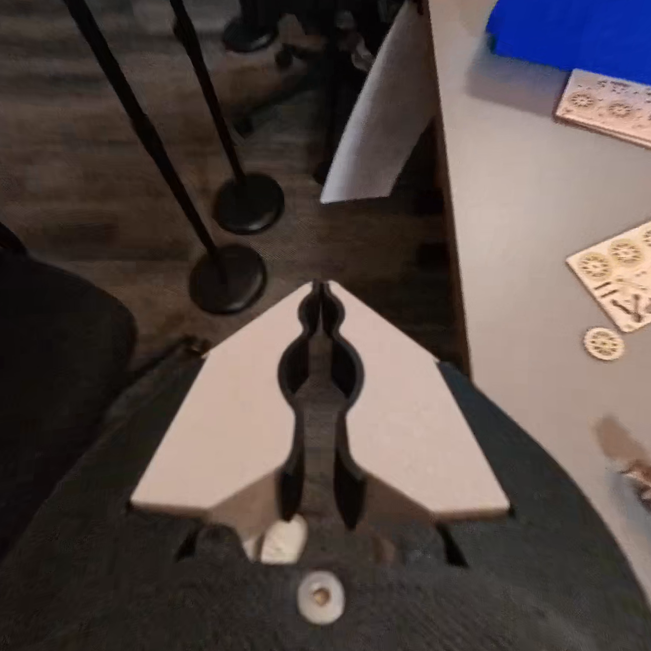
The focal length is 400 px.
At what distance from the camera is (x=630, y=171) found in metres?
0.452

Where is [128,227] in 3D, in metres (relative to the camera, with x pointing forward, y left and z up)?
(1.362, 0.678, 0.337)

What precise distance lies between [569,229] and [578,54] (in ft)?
0.812

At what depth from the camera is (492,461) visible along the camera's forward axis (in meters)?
0.072

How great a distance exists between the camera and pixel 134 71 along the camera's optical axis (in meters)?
1.678

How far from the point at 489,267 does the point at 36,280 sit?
0.697m

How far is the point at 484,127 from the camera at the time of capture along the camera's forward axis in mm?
490

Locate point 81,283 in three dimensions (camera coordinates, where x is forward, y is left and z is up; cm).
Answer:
(66.1, 40.5, 7.1)

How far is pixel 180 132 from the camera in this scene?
1.522m

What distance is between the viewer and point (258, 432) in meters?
0.077

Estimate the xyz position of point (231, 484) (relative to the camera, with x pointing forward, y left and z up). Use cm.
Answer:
(6.8, 1.6, -2.6)

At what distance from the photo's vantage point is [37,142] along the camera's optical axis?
154.3 centimetres

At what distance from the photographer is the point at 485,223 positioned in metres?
0.438

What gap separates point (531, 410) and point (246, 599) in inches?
14.43

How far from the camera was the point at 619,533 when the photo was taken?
1.054ft
